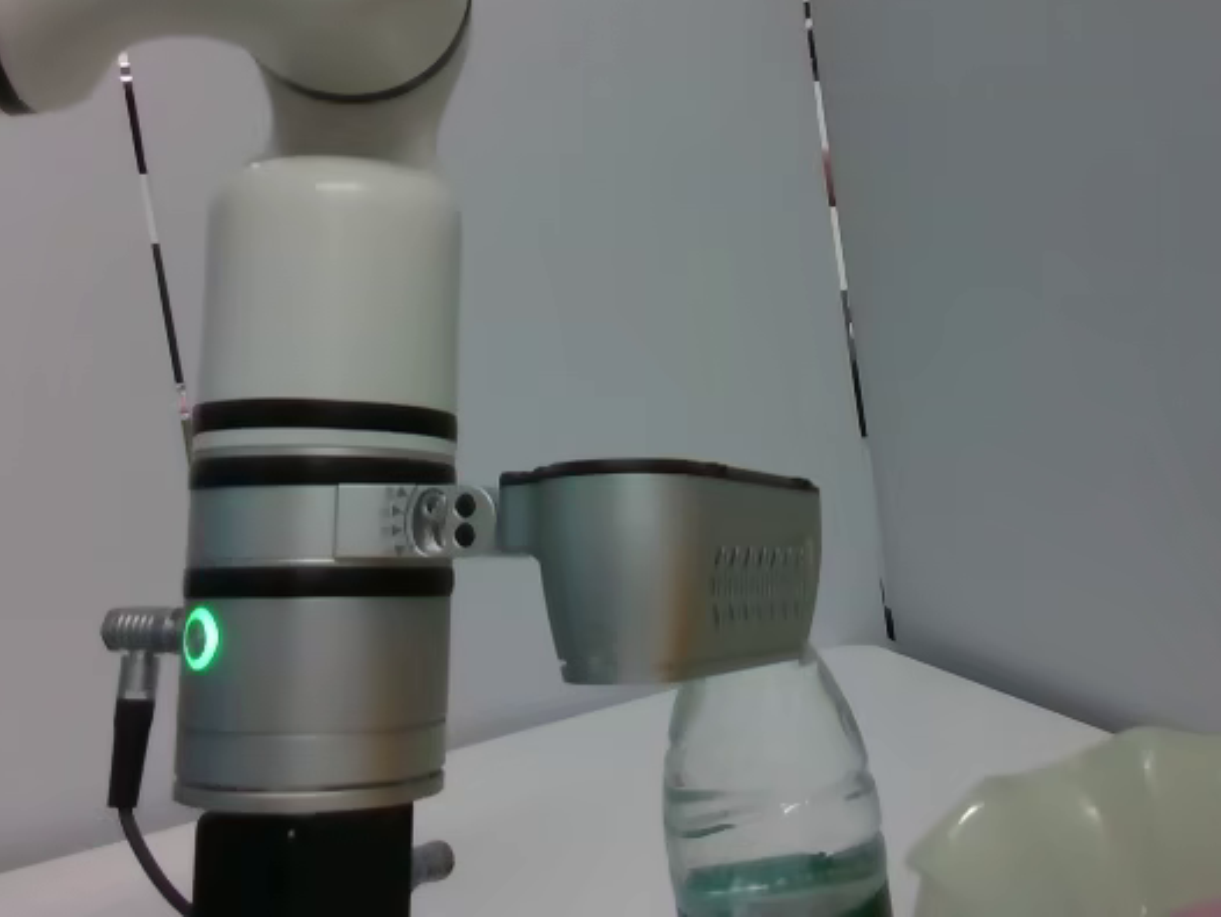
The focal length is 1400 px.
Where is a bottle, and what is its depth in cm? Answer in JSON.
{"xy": [774, 804], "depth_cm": 36.6}
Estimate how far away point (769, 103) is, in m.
0.879
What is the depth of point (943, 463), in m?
0.825
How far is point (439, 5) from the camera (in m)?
0.330
